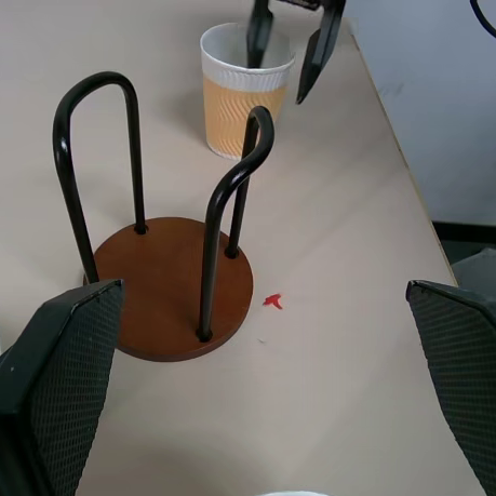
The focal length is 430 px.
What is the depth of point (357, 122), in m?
0.393
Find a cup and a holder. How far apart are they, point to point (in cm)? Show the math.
Cup: at (236, 89), depth ≈ 29.8 cm
Holder: at (171, 265), depth ≈ 27.7 cm
Gap in the image plane ≈ 13.1 cm
Depth gap = 29.8 − 27.7 = 2.1 cm
Straight-line distance = √(gap in the image plane² + depth gap²) = √(13.1² + 2.1²) = 13.3 cm
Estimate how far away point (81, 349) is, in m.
0.077
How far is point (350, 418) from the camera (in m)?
0.233
